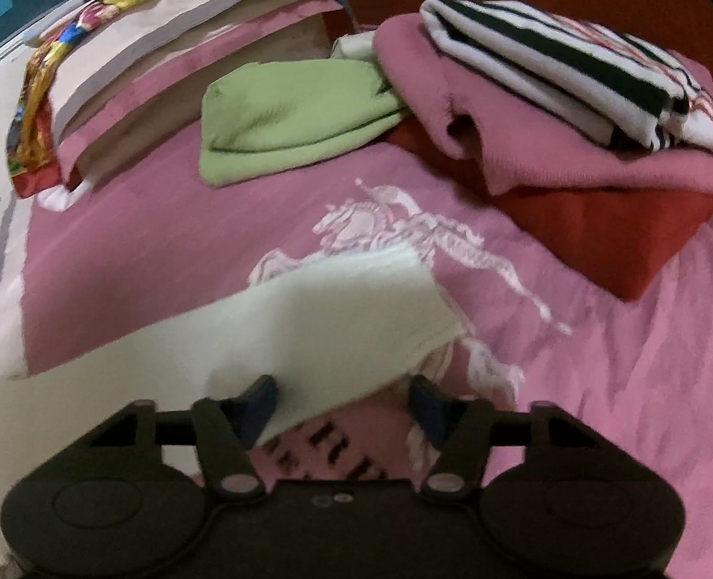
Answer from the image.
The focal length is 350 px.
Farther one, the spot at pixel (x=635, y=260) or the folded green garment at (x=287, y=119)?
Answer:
the folded green garment at (x=287, y=119)
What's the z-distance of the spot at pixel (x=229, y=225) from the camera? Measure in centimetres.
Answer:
24.7 cm
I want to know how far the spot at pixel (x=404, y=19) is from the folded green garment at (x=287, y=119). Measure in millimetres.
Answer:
151 mm
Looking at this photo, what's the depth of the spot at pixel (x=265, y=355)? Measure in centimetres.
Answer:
16.7 cm
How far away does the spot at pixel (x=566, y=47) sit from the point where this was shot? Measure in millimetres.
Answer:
144 mm
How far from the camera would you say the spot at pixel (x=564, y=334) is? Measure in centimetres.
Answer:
14.7 cm
